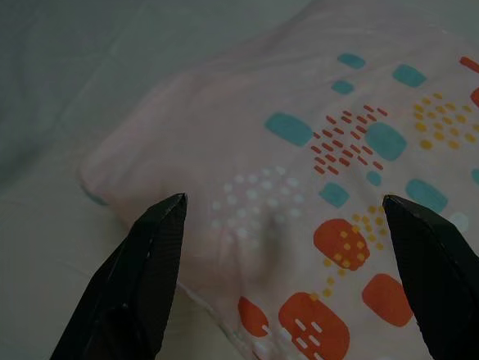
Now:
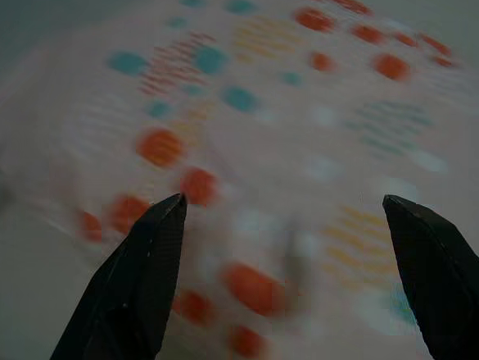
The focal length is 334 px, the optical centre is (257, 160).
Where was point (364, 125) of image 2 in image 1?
out of view
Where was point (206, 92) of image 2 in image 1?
[384, 179]
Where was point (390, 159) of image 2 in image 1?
out of view
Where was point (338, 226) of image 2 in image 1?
out of view
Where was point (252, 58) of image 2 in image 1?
[432, 144]
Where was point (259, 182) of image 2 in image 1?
hidden
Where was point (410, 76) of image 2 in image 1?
out of view
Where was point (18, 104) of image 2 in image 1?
[160, 151]
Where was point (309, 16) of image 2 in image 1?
out of view
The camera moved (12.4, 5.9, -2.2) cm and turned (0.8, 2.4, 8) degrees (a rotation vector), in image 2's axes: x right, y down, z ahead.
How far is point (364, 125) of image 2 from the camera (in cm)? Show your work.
Match in image 1: out of view, so can't triangulate
Estimated depth ≈ 25.5 cm
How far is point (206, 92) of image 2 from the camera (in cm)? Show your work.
Match in image 1: (384, 179)
Lens distortion: small
Without the rotation = (384, 179) rotated by (-0.8, -2.4, -8) degrees = (370, 167)
Parallax in x = 370 − 206 = 164 px
Pixels from centre = 370 − 257 = 113 px
Depth = (focal length × move right − pixels from centre × move ahead) ÷ parallax = (334 × 12.4 − 113 × (-2.2)) ÷ 164 = (4141.6 − (-248.6)) ÷ 164 = 4390.2 ÷ 164 = 26.8 cm
